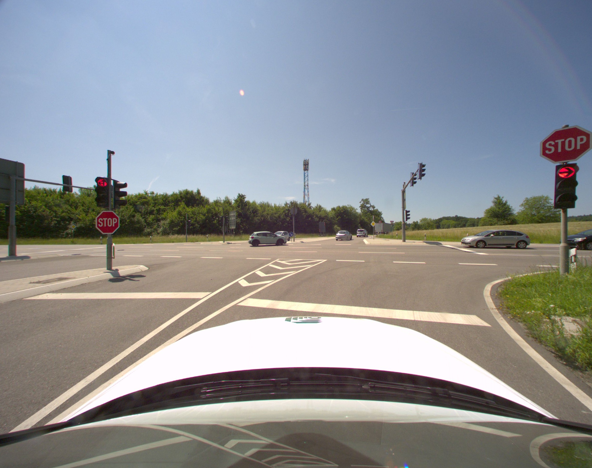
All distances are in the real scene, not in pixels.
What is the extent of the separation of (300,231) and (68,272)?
55590 millimetres

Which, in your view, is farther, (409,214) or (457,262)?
(409,214)

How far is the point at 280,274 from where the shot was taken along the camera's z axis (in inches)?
318

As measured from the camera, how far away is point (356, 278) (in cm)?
728

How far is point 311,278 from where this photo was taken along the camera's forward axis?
290 inches

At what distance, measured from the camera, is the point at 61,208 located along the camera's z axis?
4337cm

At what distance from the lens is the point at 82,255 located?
1648cm

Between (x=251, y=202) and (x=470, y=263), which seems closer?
(x=470, y=263)

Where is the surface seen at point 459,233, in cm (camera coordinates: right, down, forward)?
(2303, 11, 3202)

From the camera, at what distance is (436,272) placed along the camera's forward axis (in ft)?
27.4

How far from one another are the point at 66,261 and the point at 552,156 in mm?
21462

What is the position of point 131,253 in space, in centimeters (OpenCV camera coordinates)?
(-1336, 162, 1751)

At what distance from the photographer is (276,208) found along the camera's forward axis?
62.1m

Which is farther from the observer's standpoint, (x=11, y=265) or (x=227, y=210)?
(x=227, y=210)

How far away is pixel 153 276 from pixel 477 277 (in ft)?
36.8

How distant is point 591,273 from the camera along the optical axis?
5.93 metres

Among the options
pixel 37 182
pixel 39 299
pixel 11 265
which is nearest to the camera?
pixel 39 299

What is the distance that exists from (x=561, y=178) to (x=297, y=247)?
16.5 m

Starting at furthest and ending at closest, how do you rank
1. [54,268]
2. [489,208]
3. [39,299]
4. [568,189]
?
[489,208] → [54,268] → [568,189] → [39,299]

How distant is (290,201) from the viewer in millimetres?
63364

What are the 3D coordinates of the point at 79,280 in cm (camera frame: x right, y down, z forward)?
(-692, 147, 695)

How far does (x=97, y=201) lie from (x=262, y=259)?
52.5 m

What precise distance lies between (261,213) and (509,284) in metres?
54.9
